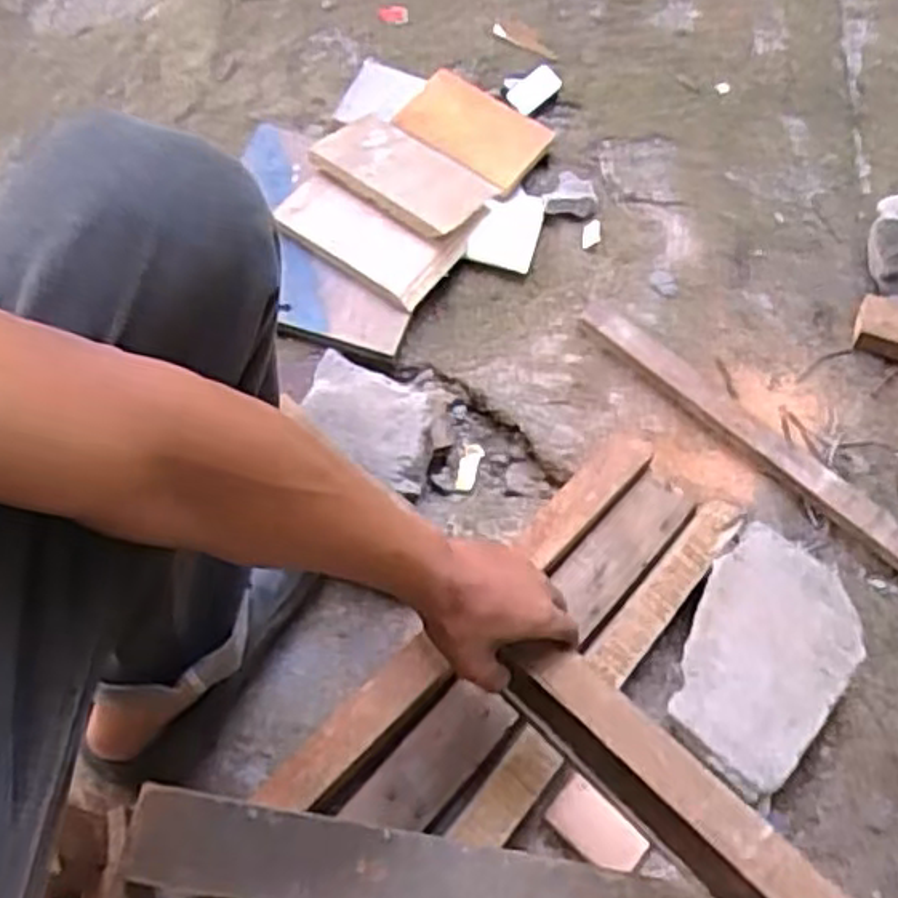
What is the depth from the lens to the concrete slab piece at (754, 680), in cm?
78.0
